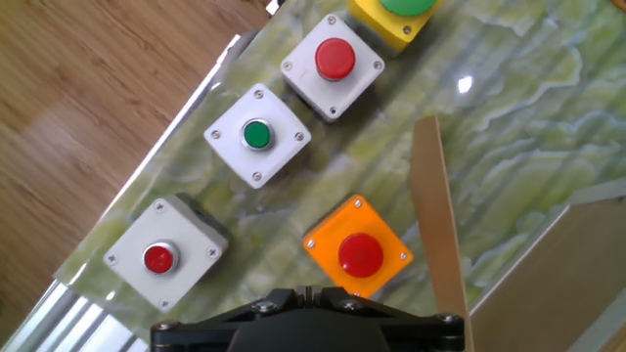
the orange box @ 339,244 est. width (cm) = 7
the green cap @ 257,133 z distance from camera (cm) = 38
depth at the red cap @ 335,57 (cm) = 37
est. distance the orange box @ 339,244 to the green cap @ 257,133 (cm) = 13
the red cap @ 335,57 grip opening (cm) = 3
